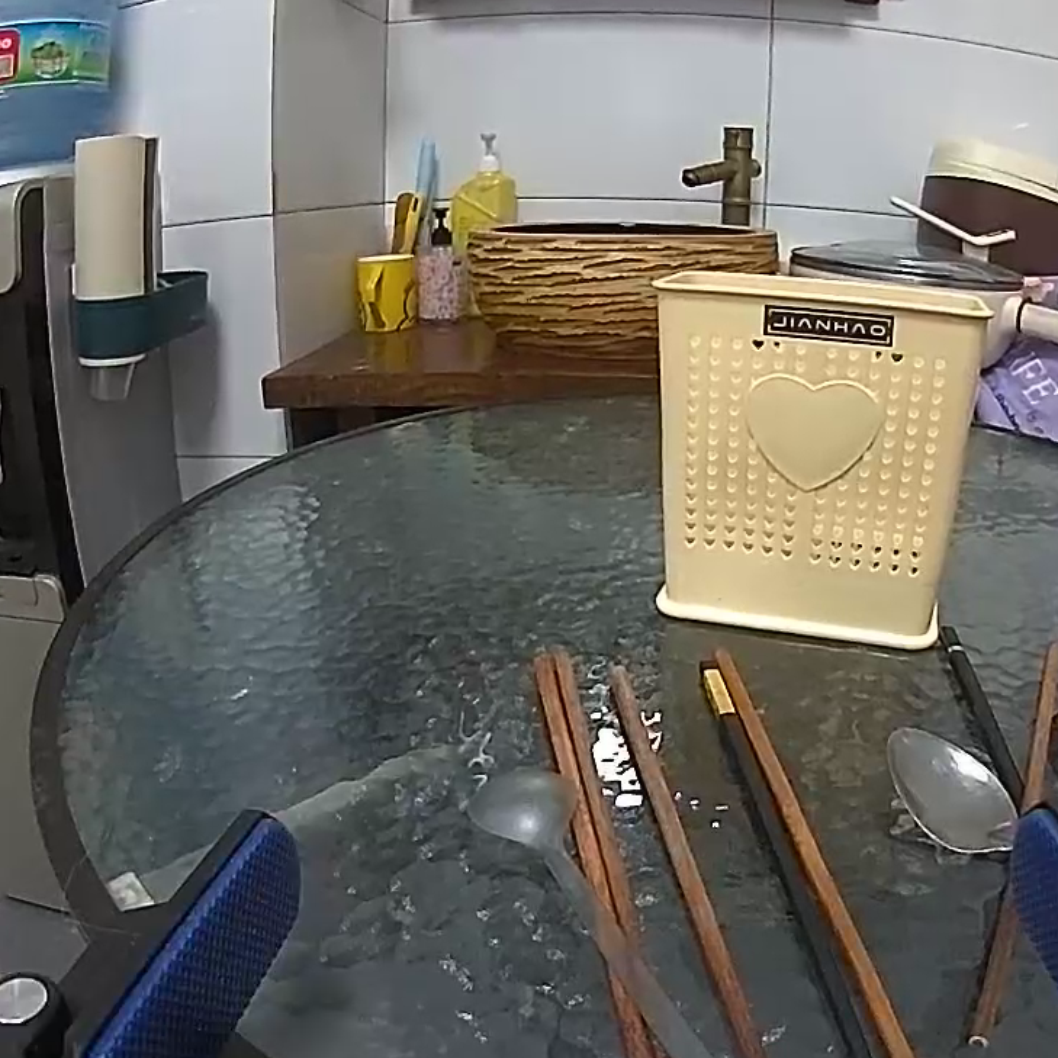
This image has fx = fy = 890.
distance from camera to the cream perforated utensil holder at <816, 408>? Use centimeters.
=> 36.1
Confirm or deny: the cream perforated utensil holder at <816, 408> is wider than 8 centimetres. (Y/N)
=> Y.
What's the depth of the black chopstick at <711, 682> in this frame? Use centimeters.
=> 35.4
